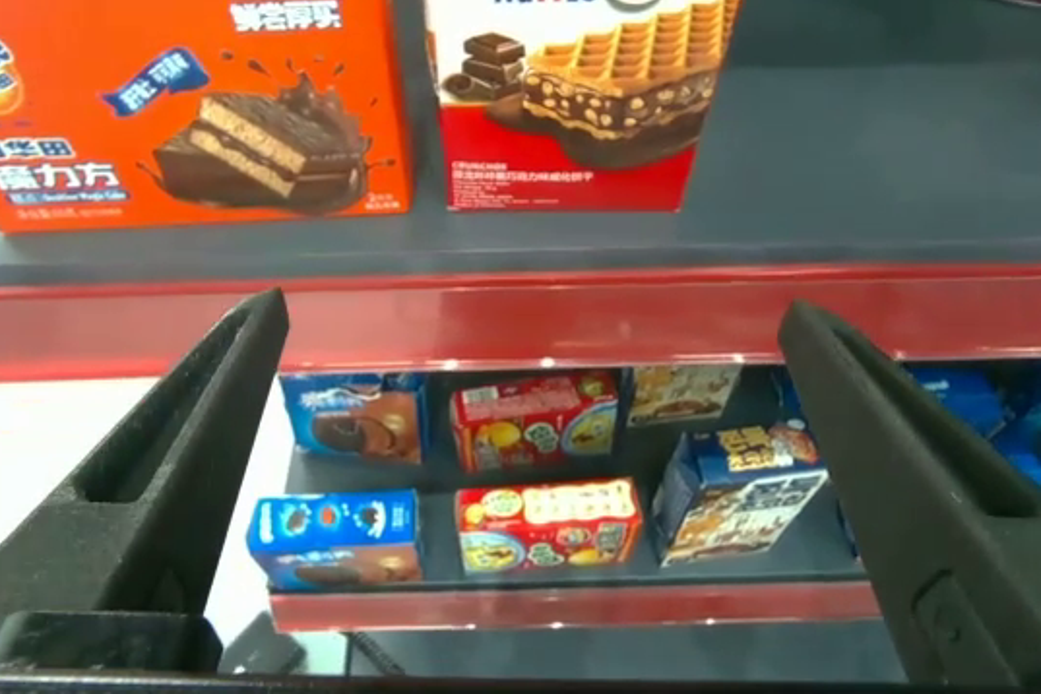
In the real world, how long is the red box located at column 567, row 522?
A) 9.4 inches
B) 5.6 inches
B)
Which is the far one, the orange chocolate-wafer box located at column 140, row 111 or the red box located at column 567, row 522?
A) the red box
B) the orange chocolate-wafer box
A)
